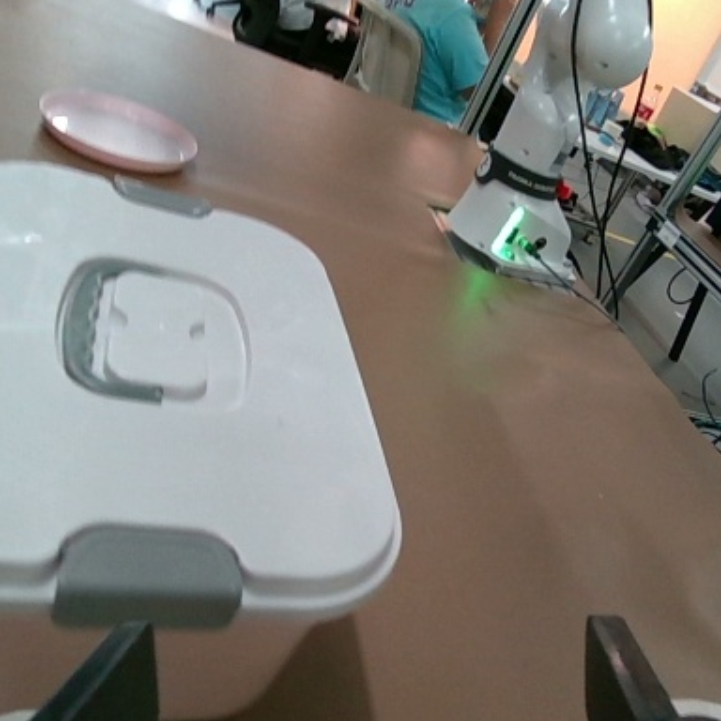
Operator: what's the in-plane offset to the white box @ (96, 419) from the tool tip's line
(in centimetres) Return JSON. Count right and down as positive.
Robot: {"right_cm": -12.9, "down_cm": -2.3}
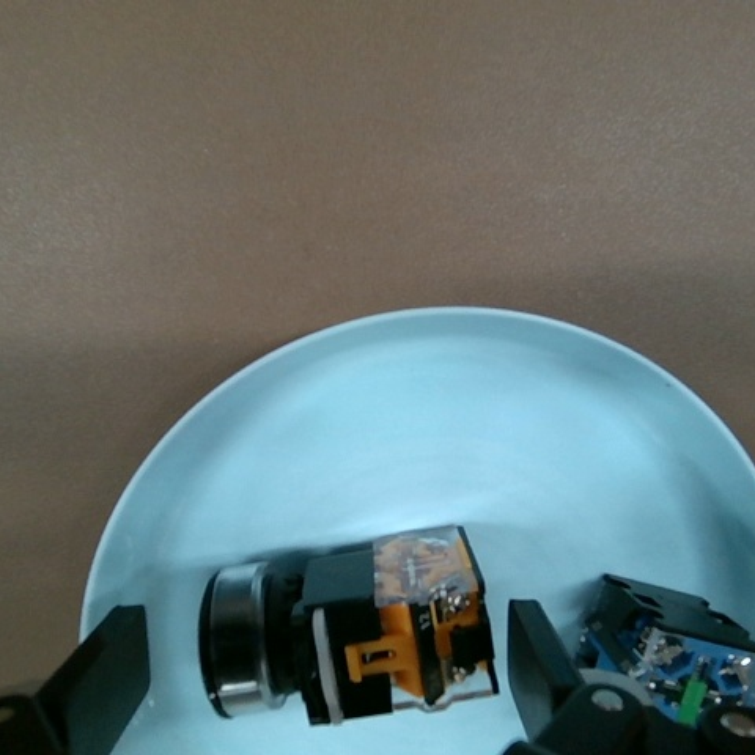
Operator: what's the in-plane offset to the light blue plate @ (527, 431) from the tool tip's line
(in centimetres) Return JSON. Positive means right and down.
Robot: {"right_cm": 5.3, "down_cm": -4.9}
